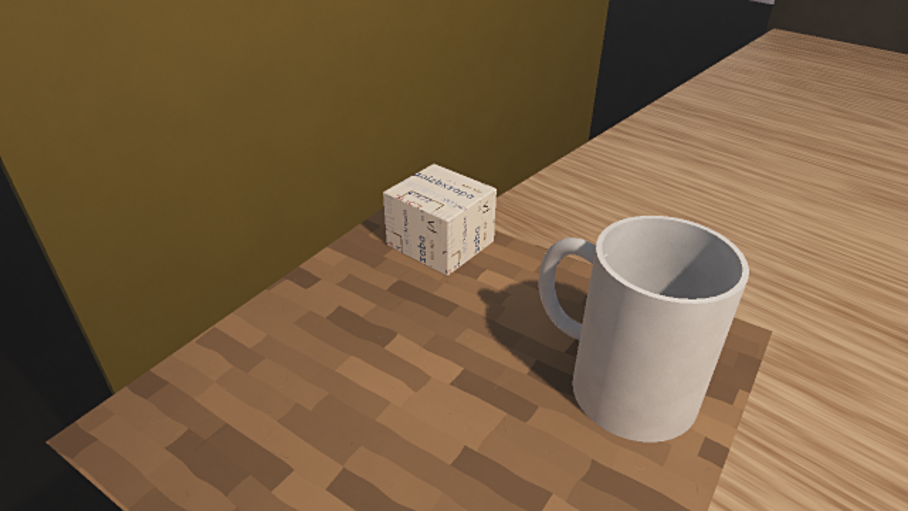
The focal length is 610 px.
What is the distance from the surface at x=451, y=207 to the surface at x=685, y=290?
17 cm
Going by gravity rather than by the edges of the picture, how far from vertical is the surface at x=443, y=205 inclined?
90°
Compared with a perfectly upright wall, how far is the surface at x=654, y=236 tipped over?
0°
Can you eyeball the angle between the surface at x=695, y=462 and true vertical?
90°
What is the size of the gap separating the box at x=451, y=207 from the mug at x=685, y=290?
9 cm
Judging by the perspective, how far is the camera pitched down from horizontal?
36°
